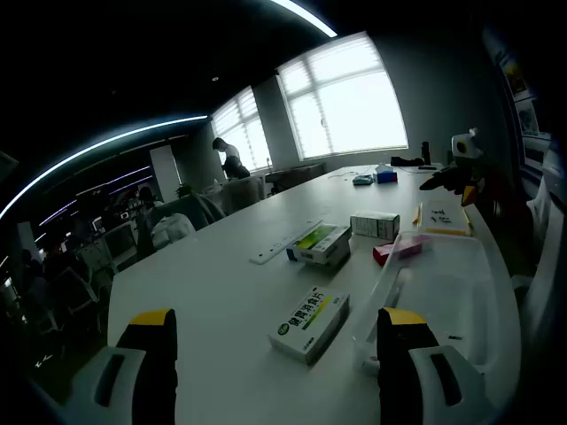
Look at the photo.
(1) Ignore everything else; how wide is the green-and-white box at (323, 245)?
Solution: 4.7 inches
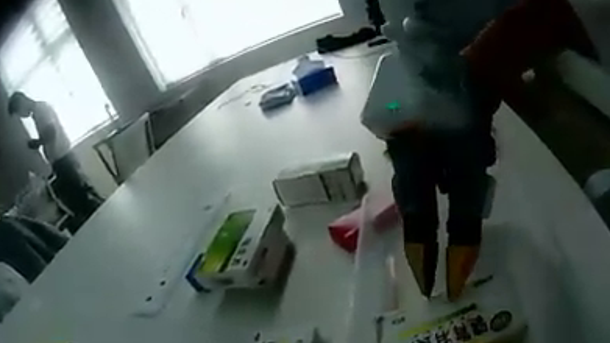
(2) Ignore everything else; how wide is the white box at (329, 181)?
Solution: 2.3 inches
